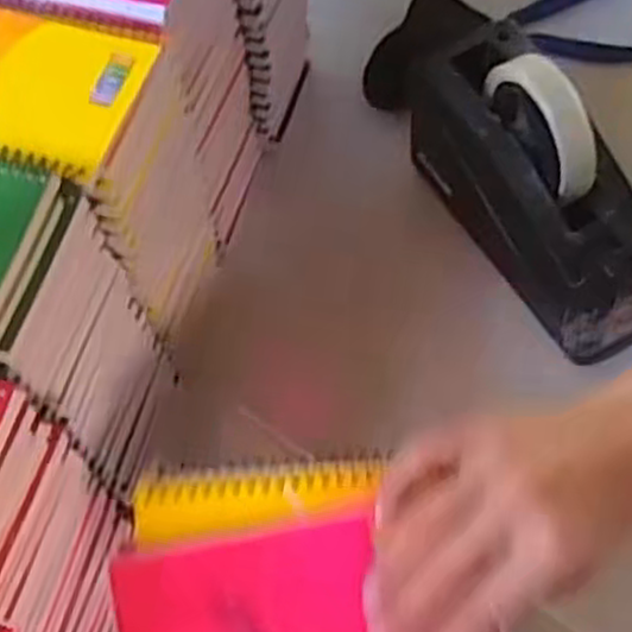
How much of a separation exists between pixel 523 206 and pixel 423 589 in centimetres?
27.7

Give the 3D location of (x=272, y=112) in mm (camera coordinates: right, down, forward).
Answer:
(-28, -137, 624)

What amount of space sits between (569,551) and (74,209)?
25.1 cm

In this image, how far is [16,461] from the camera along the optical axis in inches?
14.15

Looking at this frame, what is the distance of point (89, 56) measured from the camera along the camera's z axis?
0.427 metres

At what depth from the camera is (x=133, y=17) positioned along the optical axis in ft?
1.495

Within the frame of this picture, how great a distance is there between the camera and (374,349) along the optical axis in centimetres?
70.4

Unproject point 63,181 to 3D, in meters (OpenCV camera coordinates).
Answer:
(-0.106, -0.056, 0.389)

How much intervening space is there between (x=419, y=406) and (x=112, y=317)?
0.311 meters

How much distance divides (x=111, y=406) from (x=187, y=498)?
0.113m

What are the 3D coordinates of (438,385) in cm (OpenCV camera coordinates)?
(10.1, 5.8, 71.0)

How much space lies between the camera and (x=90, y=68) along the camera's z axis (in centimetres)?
42.4

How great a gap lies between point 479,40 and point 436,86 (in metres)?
0.043

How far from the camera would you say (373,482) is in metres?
0.372

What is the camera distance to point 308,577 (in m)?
0.356

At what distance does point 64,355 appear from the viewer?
0.416m

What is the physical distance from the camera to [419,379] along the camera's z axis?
27.60 inches
